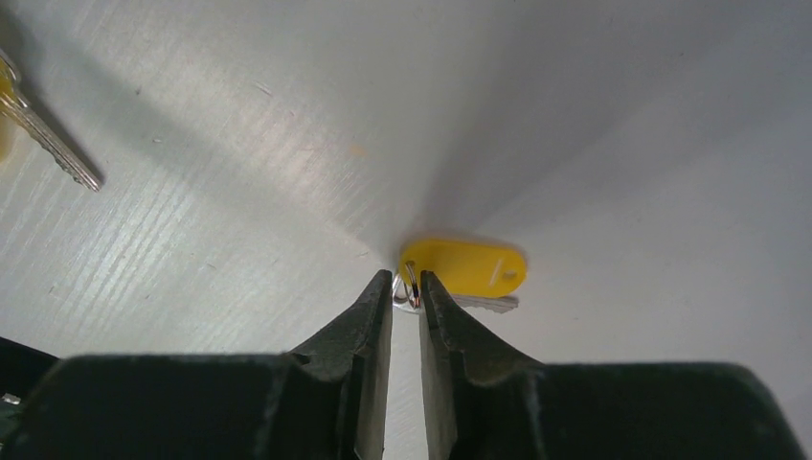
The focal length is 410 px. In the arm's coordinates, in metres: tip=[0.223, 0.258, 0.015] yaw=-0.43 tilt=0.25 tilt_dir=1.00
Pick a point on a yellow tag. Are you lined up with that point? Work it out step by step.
Yellow tag: pixel (469, 266)
Where the gripper would land: (404, 267)
Offset right in the image ~ 0.024 m
Offset up in the image ~ 0.000 m
Image right, in the arm's axes = (cos(yaw), sin(yaw)) = (cos(-0.43), sin(-0.43)) = (0.909, -0.417)
Image up, in the arm's axes = (-sin(yaw), cos(yaw)) = (0.417, 0.909)
Move = offset right * image right + offset up * image up = 0.024 * (0.909, -0.417) + 0.000 * (0.417, 0.909) = (0.022, -0.010) m
Target = tip + move = (0.223, 0.258) + (0.022, -0.010) = (0.245, 0.248) m
Distance to move = sqrt(0.022**2 + (-0.010)**2) = 0.024 m
Lined up (within 0.02 m)? 0.024 >= 0.02, so no
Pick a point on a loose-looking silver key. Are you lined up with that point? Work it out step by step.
Loose-looking silver key: pixel (52, 144)
Where the gripper would land: (404, 267)
Offset right in the image ~ -0.105 m
Offset up in the image ~ 0.051 m
Image right, in the arm's axes = (cos(yaw), sin(yaw)) = (cos(-0.43), sin(-0.43)) = (0.909, -0.417)
Image up, in the arm's axes = (-sin(yaw), cos(yaw)) = (0.417, 0.909)
Move = offset right * image right + offset up * image up = -0.105 * (0.909, -0.417) + 0.051 * (0.417, 0.909) = (-0.074, 0.090) m
Target = tip + move = (0.223, 0.258) + (-0.074, 0.090) = (0.149, 0.348) m
Distance to move = sqrt((-0.074)**2 + 0.090**2) = 0.117 m
Lined up (within 0.02 m)? 0.117 >= 0.02, so no
